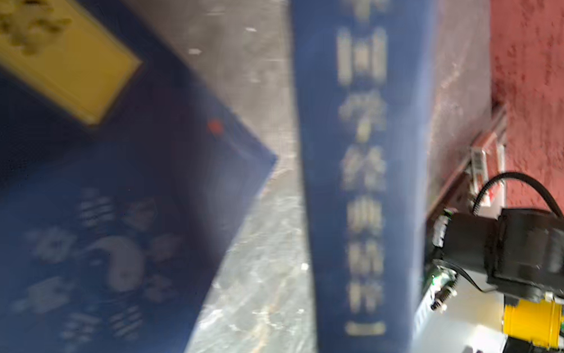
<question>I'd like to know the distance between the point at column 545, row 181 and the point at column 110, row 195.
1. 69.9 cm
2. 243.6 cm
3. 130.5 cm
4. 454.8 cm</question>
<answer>1</answer>
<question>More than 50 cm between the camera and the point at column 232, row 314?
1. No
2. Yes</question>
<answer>1</answer>
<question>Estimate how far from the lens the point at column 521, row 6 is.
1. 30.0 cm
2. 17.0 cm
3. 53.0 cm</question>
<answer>3</answer>
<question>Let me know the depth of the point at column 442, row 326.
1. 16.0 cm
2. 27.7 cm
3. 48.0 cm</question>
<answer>3</answer>
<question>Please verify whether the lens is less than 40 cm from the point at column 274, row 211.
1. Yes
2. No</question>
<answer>1</answer>
